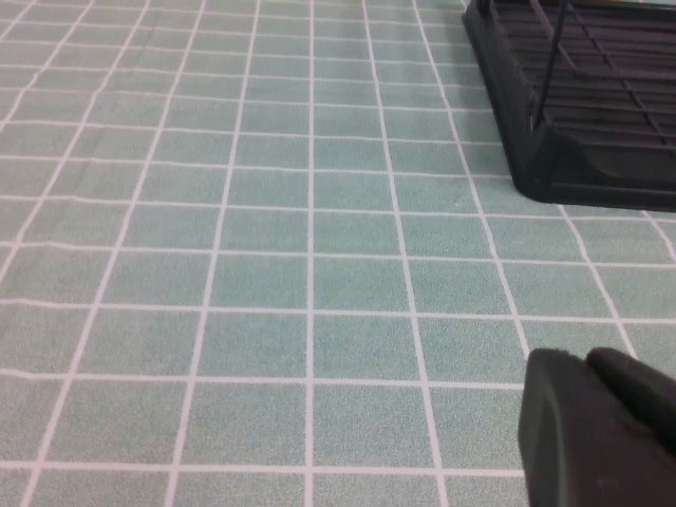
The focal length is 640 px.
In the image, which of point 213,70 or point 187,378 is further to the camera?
point 213,70

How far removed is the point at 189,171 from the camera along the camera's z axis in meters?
0.424

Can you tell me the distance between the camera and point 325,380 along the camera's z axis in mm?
289

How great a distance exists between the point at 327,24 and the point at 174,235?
1.144 feet

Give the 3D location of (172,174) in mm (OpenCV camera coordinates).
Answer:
(-104, -57, 420)

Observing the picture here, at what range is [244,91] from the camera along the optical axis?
1.692ft

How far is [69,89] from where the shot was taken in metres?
0.513

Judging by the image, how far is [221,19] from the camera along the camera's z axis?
2.083ft

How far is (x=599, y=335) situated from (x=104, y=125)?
36.0cm

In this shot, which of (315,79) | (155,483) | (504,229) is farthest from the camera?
(315,79)

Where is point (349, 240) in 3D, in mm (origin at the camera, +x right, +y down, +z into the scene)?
(10, -13, 370)

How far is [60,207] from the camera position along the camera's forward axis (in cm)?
39.1

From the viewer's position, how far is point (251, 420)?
27.2 centimetres

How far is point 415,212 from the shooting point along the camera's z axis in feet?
1.281

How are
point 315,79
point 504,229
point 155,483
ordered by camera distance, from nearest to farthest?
point 155,483, point 504,229, point 315,79

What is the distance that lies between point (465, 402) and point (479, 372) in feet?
0.064

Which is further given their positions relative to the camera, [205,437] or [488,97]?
[488,97]

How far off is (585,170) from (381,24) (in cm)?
32.3

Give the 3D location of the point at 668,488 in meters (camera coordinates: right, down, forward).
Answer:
(0.036, 0.024, 0.068)

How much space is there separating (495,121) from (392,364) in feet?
0.836

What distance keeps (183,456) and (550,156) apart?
0.266 m

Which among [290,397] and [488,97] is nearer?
[290,397]

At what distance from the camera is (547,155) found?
383 millimetres
